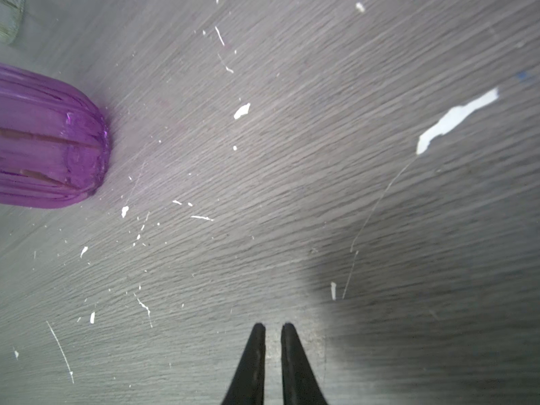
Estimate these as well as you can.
Query: Depth estimate for the spot at pixel (15, 274), please. Answer in metres. Use a full sentence.
Result: The spot at pixel (15, 274) appears at a camera distance of 0.310 meters.
Query: What's the depth to the spot at pixel (263, 66), in metres? Use a full sentence.
Result: Relative to the camera, the spot at pixel (263, 66) sits at a depth of 0.141 meters.
Query: Work out whether the spot at pixel (438, 72) or the spot at pixel (41, 120) is the more distant one. Use a full sentence.
Result: Given the spot at pixel (438, 72) and the spot at pixel (41, 120), the farther one from the lens is the spot at pixel (41, 120).
